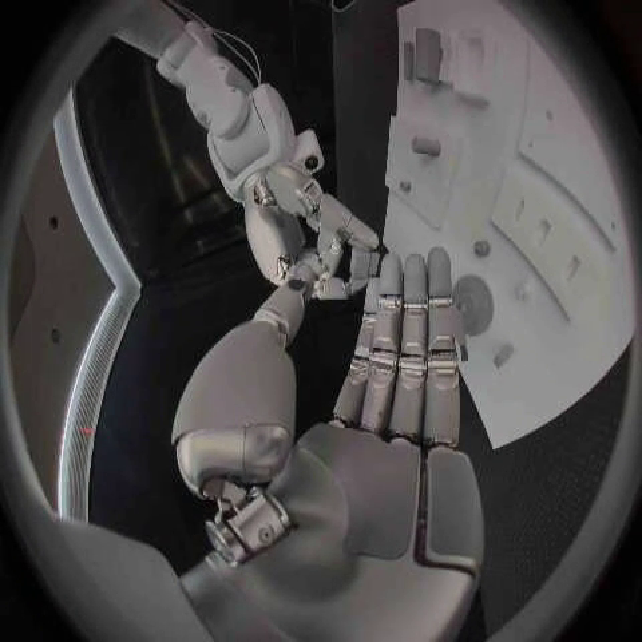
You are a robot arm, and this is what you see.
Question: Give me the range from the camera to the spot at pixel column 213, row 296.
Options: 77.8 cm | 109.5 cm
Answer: 109.5 cm

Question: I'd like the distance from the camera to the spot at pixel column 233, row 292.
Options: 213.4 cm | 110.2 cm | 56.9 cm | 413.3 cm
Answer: 110.2 cm

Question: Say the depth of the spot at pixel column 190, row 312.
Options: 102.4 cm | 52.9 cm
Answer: 102.4 cm

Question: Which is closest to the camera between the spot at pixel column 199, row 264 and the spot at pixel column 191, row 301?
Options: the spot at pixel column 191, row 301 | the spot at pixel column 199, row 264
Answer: the spot at pixel column 191, row 301

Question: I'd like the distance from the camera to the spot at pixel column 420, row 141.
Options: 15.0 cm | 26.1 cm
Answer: 15.0 cm

